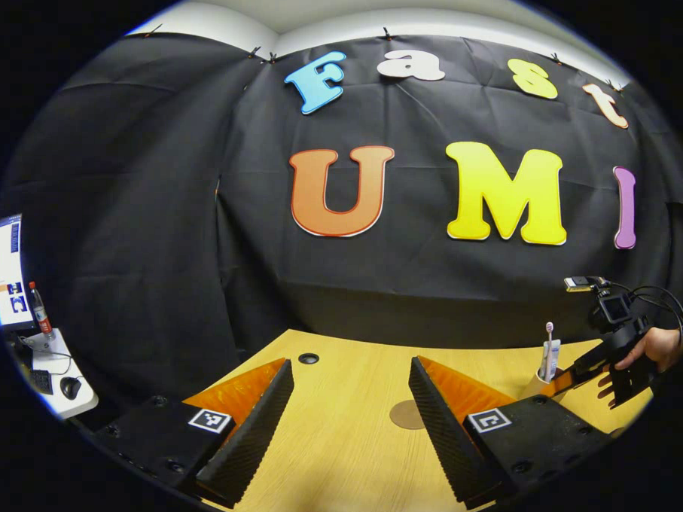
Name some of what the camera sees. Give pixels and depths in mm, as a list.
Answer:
- coaster (407, 414): 342 mm
- cup (540, 380): 253 mm

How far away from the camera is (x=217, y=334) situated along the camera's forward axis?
2.384ft

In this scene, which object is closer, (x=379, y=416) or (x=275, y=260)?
(x=379, y=416)

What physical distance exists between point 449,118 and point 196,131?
81.7 centimetres

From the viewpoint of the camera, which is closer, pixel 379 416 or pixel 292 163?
pixel 379 416

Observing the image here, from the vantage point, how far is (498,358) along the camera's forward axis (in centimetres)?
49.9

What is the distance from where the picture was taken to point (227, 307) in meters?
0.766

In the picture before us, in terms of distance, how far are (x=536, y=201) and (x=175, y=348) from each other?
1196mm

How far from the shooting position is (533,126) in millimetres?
430

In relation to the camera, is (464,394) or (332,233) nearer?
(464,394)

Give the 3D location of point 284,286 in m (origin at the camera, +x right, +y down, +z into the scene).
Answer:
(-0.174, 0.104, 0.703)

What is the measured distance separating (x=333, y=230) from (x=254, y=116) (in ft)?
1.913

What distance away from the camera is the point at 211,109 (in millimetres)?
621

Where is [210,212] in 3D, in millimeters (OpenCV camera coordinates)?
(-444, -166, 710)

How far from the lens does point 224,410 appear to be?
0.248 ft

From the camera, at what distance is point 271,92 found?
0.684 meters

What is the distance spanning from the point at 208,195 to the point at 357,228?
519mm

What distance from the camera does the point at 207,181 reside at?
2.242 ft
